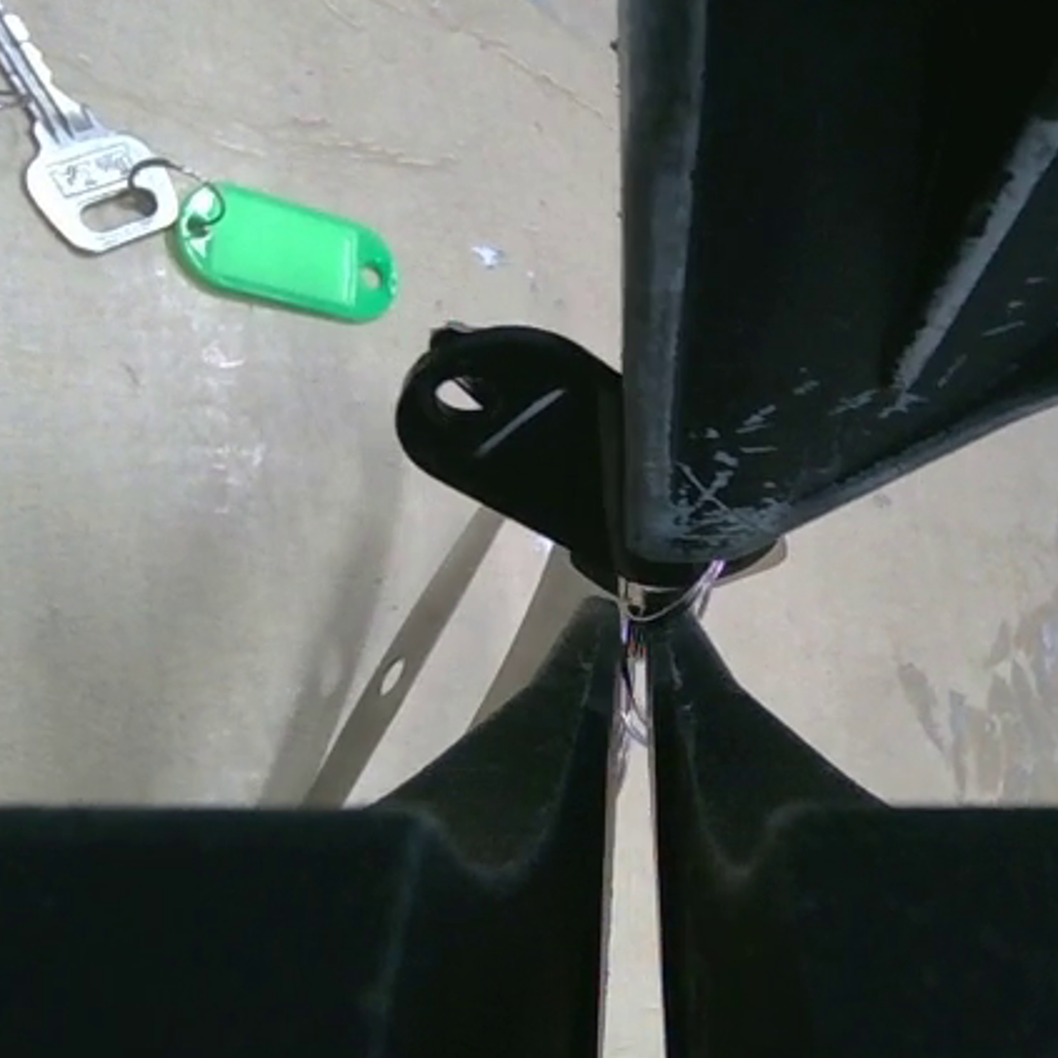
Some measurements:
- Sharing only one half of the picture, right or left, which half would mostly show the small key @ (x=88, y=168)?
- Left.
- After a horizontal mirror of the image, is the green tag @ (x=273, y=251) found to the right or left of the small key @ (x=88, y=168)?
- Left.
